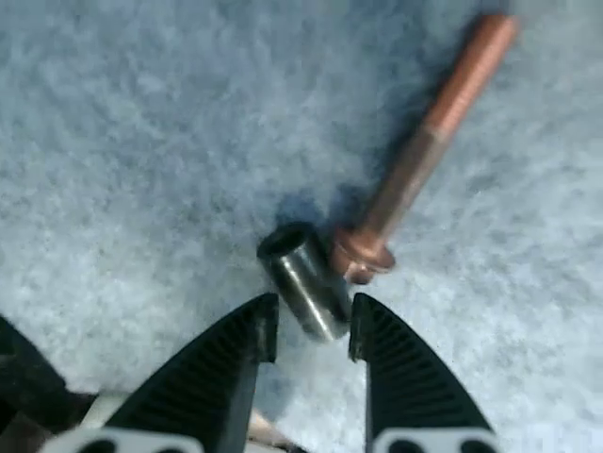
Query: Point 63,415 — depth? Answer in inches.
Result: 7.0
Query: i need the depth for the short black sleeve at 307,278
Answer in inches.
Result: 4.6
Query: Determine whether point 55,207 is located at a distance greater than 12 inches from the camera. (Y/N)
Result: N
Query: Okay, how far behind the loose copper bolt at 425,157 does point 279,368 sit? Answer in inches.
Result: 1.9
